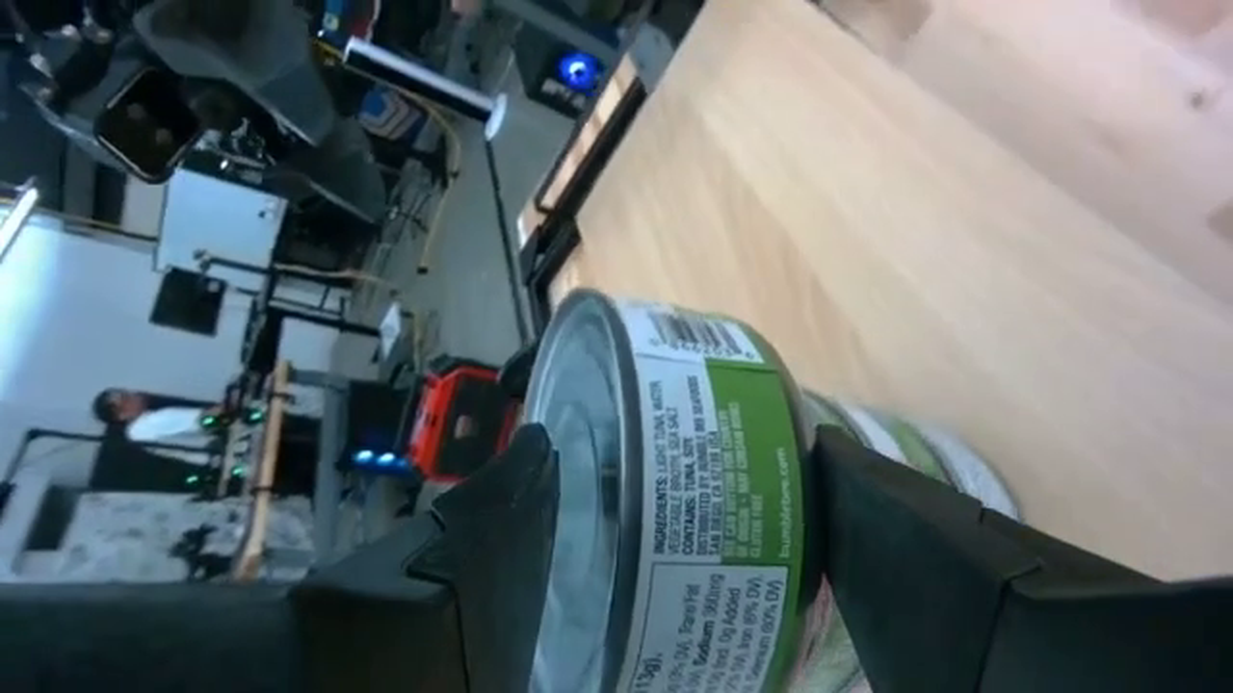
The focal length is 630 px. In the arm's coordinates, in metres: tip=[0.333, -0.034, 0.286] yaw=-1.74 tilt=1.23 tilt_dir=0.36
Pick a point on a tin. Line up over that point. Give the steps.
Tin: pixel (655, 503)
Going straight down, the gripper lands at: (680, 461)
Offset right in the picture ≈ 0.011 m (measured in the arm's xy plane; from this camera angle, the point appears left of the landing spot)
Offset up in the picture ≈ -0.014 m
Picture right, in the arm's axes = (cos(yaw), sin(yaw)) = (cos(-1.74), sin(-1.74)) = (-0.168, -0.986)
Picture up, in the arm's axes = (-sin(yaw), cos(yaw)) = (0.986, -0.168)
Move = offset right * picture right + offset up * picture up = 0.011 * (-0.168, -0.986) + (-0.014) * (0.986, -0.168) = (-0.016, -0.008) m
Goal = tip + move = (0.333, -0.034) + (-0.016, -0.008) = (0.317, -0.042) m
Length of the move = sqrt((-0.016)^2 + (-0.008)^2) = 0.018 m
Lined up before the move (within 0.02 m)? 0.018 < 0.02, so yes
